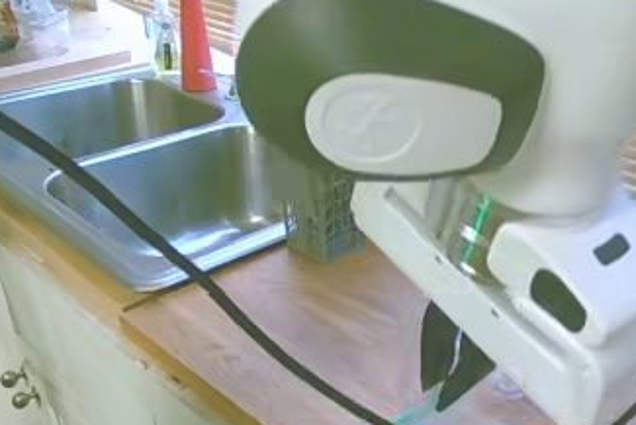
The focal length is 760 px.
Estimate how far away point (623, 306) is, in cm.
33.9
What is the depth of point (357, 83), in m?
0.256
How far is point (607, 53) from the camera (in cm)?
27.4
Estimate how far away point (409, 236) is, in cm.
43.6
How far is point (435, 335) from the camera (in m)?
0.471
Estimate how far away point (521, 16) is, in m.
0.264
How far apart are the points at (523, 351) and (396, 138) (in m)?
0.166
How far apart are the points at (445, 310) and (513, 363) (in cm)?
5.4
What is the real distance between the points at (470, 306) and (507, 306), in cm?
2.7
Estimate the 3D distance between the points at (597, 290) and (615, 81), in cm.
9.7
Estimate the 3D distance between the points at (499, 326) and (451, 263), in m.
0.044
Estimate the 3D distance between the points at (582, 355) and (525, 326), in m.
0.046
